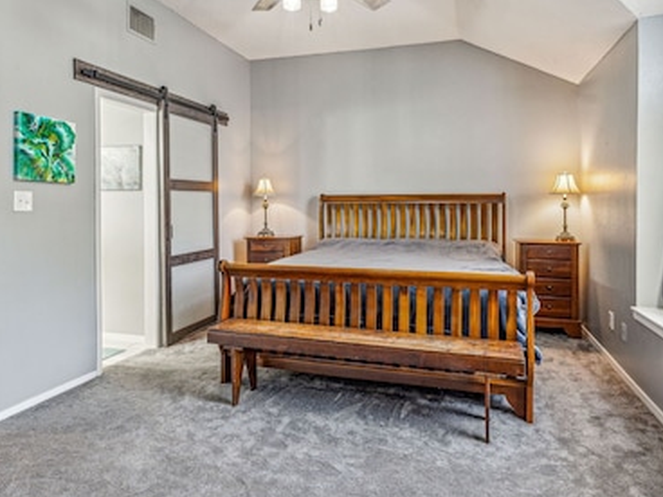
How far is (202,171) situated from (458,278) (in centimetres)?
307

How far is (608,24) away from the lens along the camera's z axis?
10.2ft

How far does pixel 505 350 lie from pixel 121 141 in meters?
3.73

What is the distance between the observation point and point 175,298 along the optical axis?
4439mm

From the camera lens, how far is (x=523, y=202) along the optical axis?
497cm

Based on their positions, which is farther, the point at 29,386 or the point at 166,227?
the point at 166,227

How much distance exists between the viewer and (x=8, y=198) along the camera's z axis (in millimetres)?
2835

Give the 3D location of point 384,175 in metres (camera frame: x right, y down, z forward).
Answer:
(0.62, -0.85, 5.35)

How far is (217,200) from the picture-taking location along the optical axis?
5.01 meters

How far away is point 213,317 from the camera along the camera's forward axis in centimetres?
501

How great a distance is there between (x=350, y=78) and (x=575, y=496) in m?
4.56

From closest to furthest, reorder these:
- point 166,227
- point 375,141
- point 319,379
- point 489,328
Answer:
point 489,328
point 319,379
point 166,227
point 375,141

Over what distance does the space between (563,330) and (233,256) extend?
3553 mm

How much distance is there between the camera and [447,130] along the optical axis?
16.8ft

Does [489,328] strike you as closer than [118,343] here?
Yes

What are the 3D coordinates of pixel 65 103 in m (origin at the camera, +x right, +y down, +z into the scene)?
(-1.82, -1.00, 3.17)

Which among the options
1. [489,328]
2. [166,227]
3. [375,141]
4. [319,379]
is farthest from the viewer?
[375,141]

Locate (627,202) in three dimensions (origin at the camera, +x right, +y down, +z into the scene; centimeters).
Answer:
(202, -32, 316)

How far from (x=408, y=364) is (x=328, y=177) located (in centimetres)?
333

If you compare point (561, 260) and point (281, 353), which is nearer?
point (281, 353)

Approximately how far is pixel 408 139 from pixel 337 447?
364 cm

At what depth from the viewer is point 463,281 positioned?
8.88 ft

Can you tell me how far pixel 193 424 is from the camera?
2.80 metres
